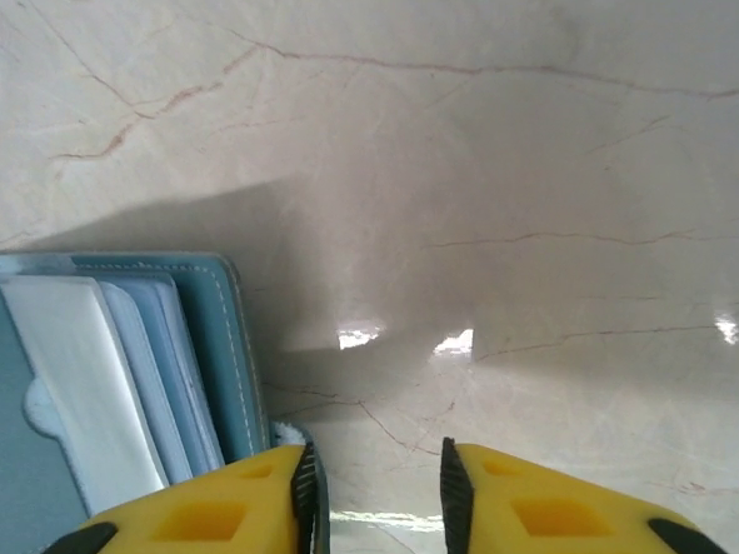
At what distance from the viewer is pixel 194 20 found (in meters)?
0.104

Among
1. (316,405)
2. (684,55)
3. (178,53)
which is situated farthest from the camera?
(316,405)

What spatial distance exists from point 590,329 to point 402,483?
6.6cm

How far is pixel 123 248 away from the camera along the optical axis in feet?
0.434

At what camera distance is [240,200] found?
116 mm

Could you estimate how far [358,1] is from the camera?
0.094 m

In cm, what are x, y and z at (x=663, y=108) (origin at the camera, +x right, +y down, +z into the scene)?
(5.1, -2.9, 8.5)

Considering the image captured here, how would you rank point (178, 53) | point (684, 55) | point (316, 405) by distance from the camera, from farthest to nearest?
point (316, 405) > point (178, 53) > point (684, 55)

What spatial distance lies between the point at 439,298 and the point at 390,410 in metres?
0.034

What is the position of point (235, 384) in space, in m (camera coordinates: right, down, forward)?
(-0.028, 0.023, 0.103)

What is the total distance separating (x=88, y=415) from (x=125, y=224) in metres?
0.051

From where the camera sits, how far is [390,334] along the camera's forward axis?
0.117 meters

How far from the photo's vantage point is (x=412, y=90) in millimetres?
96

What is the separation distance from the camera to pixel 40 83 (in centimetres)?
12.1

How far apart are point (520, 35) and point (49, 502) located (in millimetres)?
177

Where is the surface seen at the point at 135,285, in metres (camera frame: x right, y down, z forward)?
(-0.047, 0.002, 0.099)

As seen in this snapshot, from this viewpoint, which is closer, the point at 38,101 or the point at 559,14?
the point at 559,14

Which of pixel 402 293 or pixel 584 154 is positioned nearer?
pixel 584 154

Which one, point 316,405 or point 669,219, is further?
point 316,405

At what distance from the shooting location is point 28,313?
126 millimetres

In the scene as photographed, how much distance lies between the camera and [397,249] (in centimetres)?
10.9

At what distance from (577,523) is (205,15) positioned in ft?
0.378

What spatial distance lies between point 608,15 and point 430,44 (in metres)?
0.030
